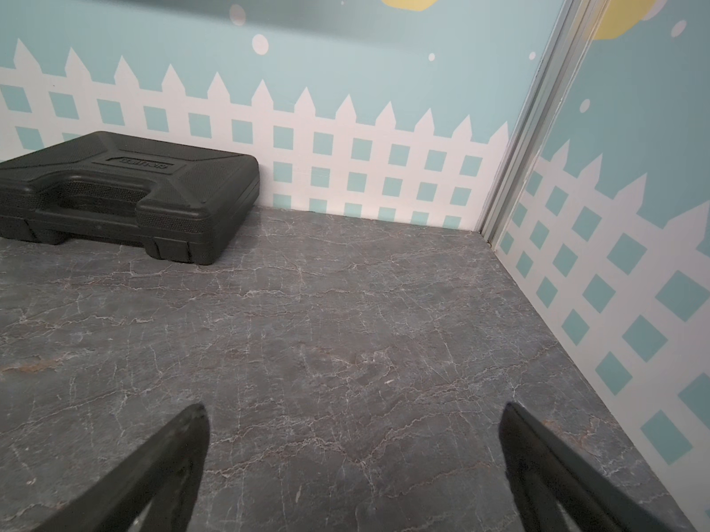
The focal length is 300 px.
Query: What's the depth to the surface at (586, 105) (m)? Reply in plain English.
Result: The surface at (586, 105) appears at a camera distance of 0.363m.
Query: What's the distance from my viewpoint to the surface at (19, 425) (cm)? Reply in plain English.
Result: From the lens, the surface at (19, 425) is about 18.9cm away.
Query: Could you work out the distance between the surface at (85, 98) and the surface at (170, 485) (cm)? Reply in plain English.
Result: A straight line from the surface at (85, 98) to the surface at (170, 485) would be 52.7cm long.
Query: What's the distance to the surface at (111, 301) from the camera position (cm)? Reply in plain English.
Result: The estimated depth of the surface at (111, 301) from the camera is 27.6cm.
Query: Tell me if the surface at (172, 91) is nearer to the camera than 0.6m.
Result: yep
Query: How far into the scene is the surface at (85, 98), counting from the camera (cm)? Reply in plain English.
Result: The surface at (85, 98) appears at a camera distance of 40.3cm.
